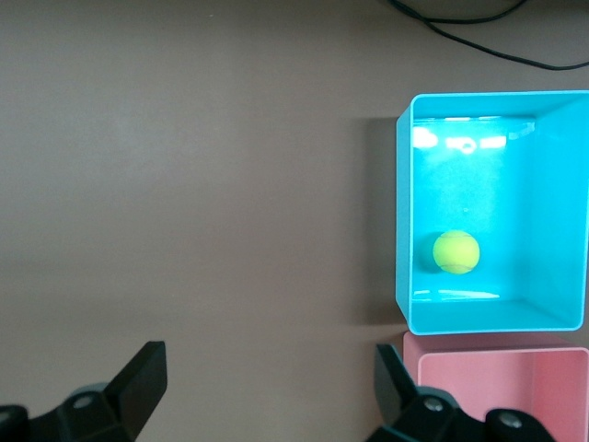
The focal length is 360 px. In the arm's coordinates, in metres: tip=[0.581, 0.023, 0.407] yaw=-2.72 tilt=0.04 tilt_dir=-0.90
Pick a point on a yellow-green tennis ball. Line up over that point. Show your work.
Yellow-green tennis ball: pixel (456, 252)
Spot straight below the gripper: (290, 241)
Offset right in the picture ≈ 0.242 m
Offset up in the picture ≈ -0.013 m
Picture right, in the arm's axes = (cos(yaw), sin(yaw)) = (cos(-2.72), sin(-2.72)) = (-0.912, -0.409)
Picture up, in the arm's axes = (-sin(yaw), cos(yaw)) = (0.409, -0.912)
Move = offset right · picture right + offset up · picture up = 0.242 · (-0.912, -0.409) + (-0.013) · (0.409, -0.912) = (-0.226, -0.087) m
Goal = tip + move = (0.581, 0.023) + (-0.226, -0.087) = (0.355, -0.064) m
Distance to move = √((-0.226)² + (-0.087)²) = 0.242 m
Lined up to begin with (within 0.02 m)? 0.242 ≥ 0.02, so no
